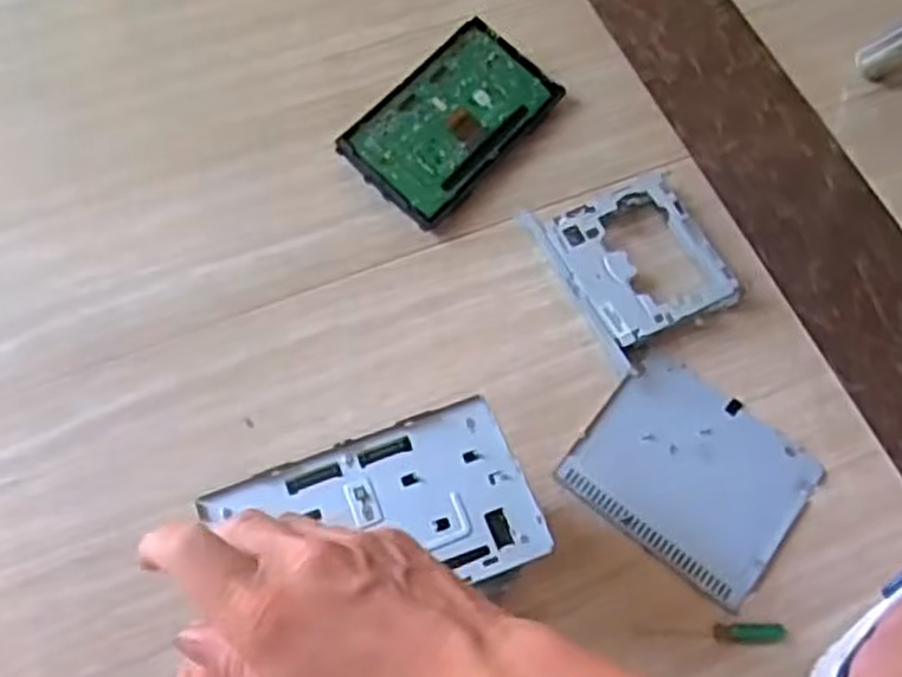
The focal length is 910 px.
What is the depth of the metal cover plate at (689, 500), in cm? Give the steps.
Opposite edges: (602, 408), (782, 542)
Physical size: about 19.0 cm
Size in pixels = sqrt((782 - 602)^2 + (542 - 408)^2) = 224 px
Distance = focal length * physical size / size in pixels = 910 * 19.0 / 224 = 77.2 cm
